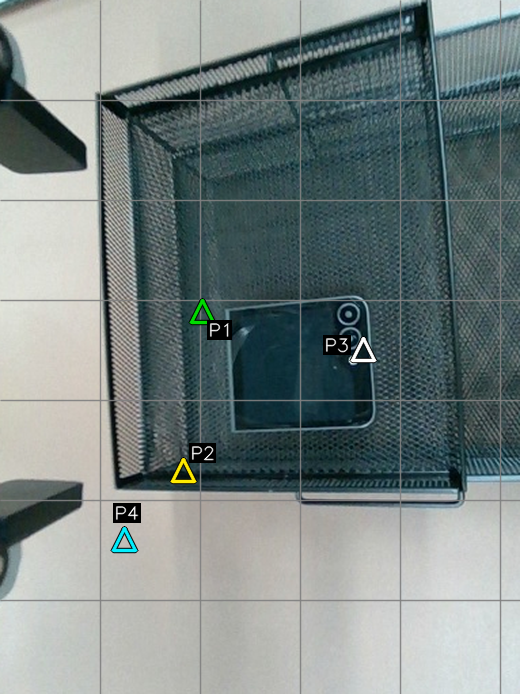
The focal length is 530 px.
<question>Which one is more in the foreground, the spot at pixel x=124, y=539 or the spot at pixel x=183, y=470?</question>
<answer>spot at pixel x=183, y=470</answer>
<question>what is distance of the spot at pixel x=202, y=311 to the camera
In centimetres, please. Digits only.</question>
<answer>44.2</answer>
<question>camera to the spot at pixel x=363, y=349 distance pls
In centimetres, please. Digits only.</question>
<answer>28.1</answer>
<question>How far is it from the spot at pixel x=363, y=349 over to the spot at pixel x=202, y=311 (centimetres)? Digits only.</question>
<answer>19.4</answer>
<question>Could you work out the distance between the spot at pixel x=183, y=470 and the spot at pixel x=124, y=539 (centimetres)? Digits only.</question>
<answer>19.9</answer>
